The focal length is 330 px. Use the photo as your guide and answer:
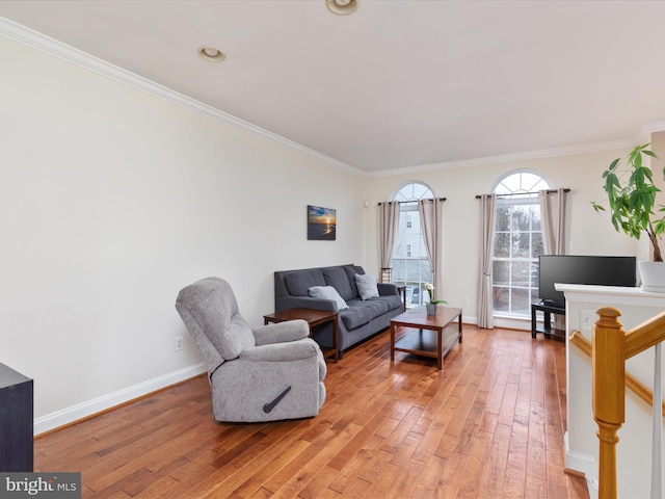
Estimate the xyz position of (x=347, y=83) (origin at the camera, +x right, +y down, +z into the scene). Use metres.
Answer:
(0.13, -1.46, 2.94)

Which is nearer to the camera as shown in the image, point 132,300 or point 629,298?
point 629,298

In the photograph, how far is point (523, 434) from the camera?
2.36m

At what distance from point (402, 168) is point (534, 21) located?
4012 mm

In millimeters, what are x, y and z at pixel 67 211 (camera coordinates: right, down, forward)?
(-1951, -279, 2461)

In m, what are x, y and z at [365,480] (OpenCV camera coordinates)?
(0.18, 1.30, 1.89)

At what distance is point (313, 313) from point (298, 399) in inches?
54.9

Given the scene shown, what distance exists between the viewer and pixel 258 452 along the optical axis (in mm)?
2133

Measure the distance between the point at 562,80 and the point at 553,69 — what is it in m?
0.27

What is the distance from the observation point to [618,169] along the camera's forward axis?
15.0 ft

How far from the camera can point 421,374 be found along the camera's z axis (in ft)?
11.3

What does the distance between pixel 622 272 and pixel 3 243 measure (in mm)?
6142

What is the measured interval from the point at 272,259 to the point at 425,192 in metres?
3.21

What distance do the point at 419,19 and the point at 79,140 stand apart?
2.57 meters

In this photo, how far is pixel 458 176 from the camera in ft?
18.6

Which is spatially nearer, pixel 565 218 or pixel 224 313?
pixel 224 313

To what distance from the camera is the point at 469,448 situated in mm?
2195

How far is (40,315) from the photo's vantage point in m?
2.32

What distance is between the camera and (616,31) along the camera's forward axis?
2.24 meters

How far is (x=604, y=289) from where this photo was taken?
198 cm

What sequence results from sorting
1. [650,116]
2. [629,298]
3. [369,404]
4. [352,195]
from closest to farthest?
[629,298] < [369,404] < [650,116] < [352,195]

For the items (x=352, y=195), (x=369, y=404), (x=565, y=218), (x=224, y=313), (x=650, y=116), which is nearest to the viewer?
(x=224, y=313)

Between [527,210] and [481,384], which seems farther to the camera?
[527,210]
